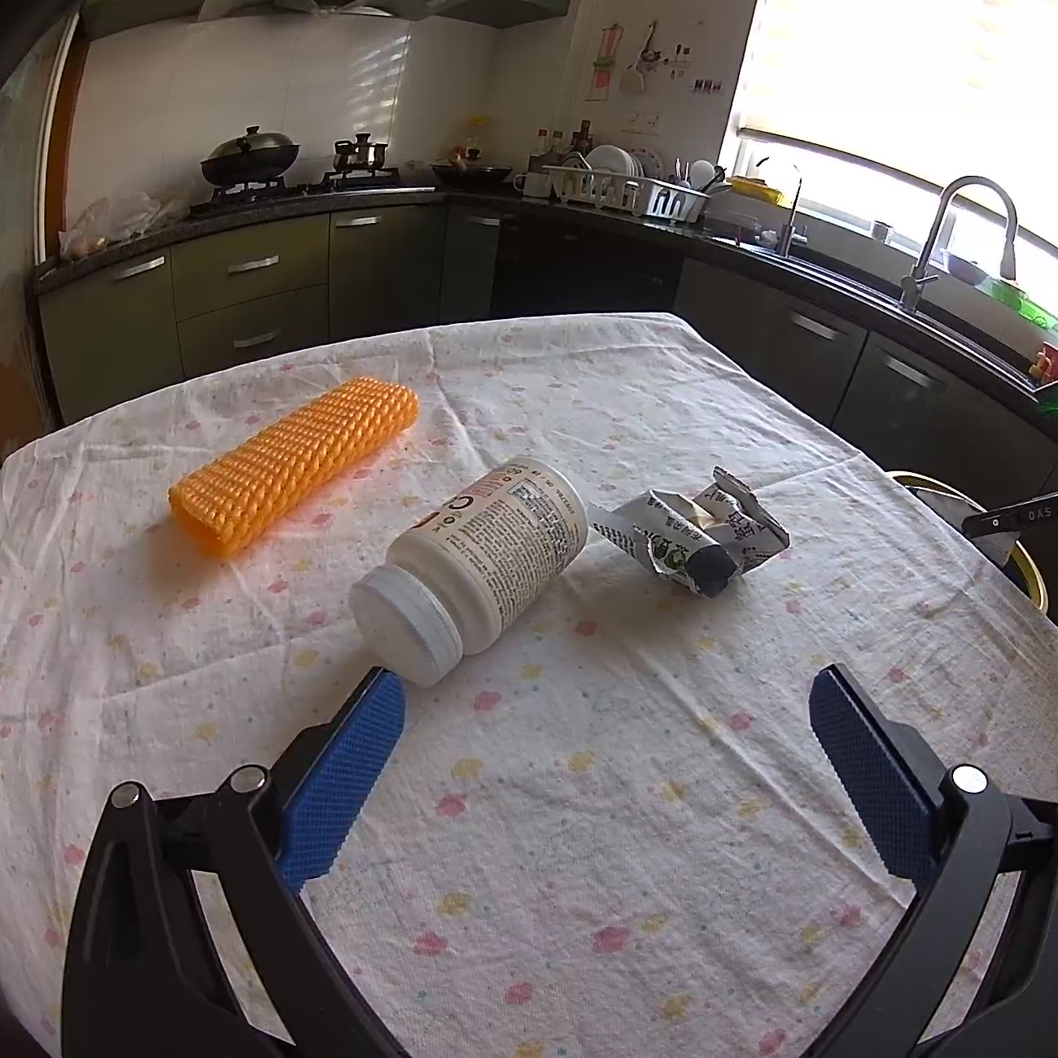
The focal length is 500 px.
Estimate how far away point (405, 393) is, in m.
0.252
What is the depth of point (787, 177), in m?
1.112
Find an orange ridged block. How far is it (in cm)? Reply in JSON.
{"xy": [232, 497], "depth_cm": 16.8}
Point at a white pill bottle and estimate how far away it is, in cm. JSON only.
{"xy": [453, 582], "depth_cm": 14.0}
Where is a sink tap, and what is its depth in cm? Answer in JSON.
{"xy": [911, 288], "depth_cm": 89.9}
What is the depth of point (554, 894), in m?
0.112
